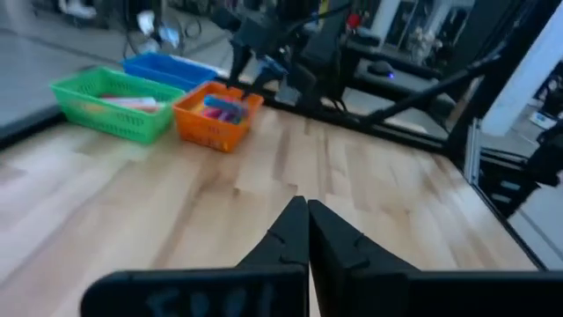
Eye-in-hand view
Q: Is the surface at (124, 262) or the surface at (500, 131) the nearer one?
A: The surface at (124, 262) is nearer the lens.
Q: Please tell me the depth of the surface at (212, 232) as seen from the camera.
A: It's 315 millimetres away.
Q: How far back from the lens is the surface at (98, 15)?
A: Maybe 3324 millimetres.
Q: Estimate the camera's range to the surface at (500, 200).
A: 708 millimetres, roughly.
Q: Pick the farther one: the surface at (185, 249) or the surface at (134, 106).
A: The surface at (134, 106) is more distant.
